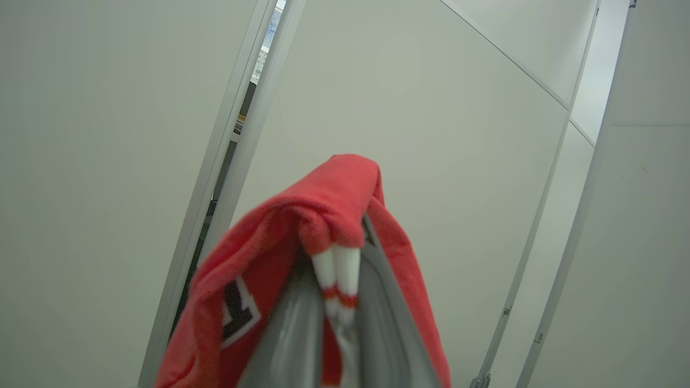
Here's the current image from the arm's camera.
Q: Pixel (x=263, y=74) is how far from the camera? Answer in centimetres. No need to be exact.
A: 49cm
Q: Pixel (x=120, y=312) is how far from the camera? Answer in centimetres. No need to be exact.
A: 45cm
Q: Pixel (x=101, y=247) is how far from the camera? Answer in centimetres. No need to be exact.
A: 42cm
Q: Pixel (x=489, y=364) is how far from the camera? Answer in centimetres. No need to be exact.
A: 89cm
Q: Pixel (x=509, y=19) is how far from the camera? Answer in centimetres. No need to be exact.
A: 73cm
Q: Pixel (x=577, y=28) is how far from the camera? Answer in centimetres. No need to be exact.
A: 85cm
